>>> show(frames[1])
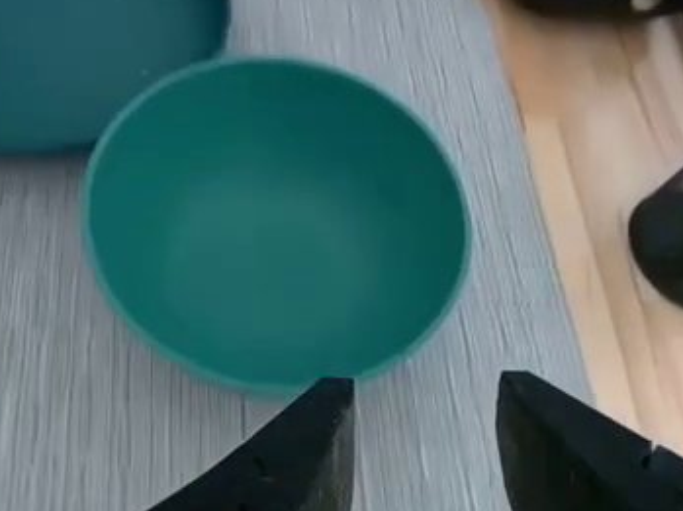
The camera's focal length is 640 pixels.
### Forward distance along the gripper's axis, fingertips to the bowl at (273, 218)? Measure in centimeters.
About 20.4 centimeters.

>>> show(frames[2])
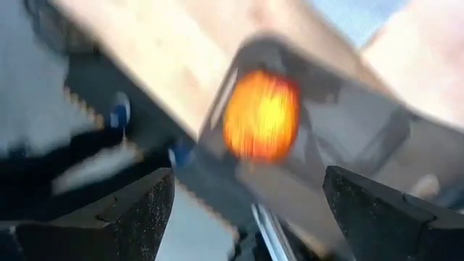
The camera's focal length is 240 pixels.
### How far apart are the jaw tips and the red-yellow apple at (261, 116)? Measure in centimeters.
About 11.2 centimeters.

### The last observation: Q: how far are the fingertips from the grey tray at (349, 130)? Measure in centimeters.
About 19.2 centimeters.

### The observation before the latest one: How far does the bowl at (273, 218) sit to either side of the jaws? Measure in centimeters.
6.0 centimeters left.

